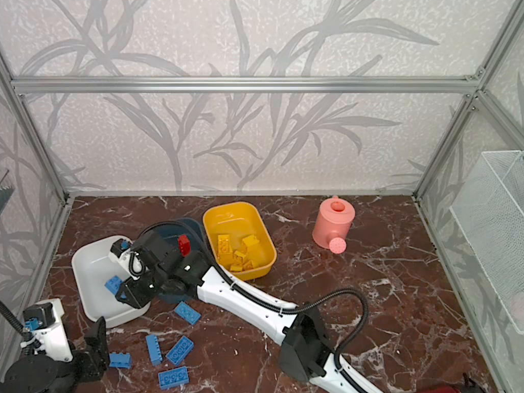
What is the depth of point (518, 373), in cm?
87.2
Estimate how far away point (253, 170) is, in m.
1.212
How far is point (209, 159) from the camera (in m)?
1.174
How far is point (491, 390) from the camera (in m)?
0.845
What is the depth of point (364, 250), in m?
1.090
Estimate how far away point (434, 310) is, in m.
0.972
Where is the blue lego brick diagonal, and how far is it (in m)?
(183, 347), 0.886 m
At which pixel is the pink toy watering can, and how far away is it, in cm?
(336, 214), 102.2 cm
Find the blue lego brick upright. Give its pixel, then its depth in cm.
(152, 339), 89.4 cm
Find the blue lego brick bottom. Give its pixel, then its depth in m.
(175, 377), 0.845 m
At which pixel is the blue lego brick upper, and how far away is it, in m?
(189, 313), 0.959 m
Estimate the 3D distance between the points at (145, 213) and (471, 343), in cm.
95.1
